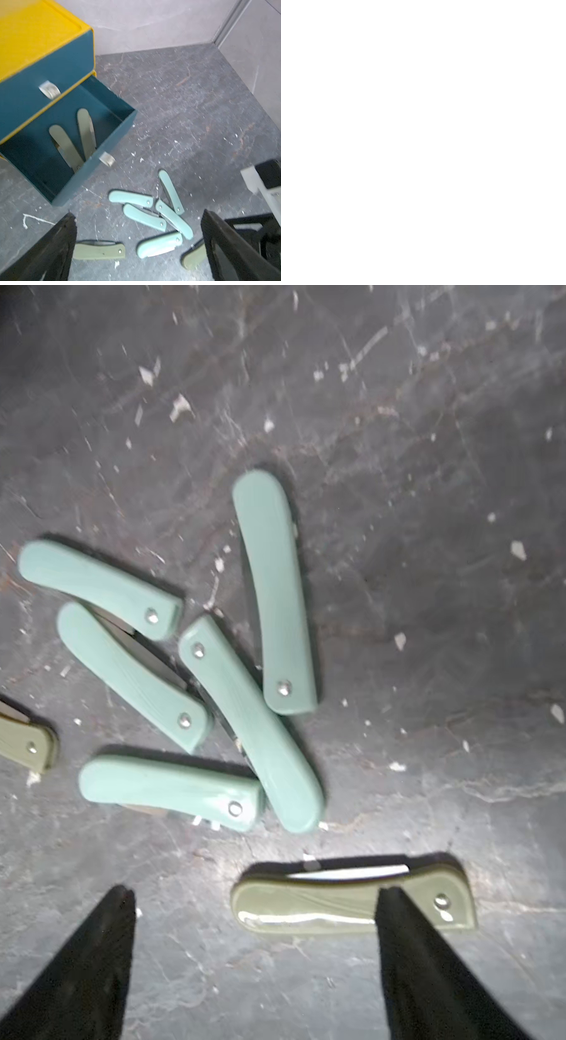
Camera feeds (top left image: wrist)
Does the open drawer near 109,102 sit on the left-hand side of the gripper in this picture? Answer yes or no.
Yes
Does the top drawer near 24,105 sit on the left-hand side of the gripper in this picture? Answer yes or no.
Yes
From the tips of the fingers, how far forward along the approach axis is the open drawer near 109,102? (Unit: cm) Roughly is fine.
About 25 cm
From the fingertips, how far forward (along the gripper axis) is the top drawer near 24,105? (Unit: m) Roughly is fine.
About 0.13 m
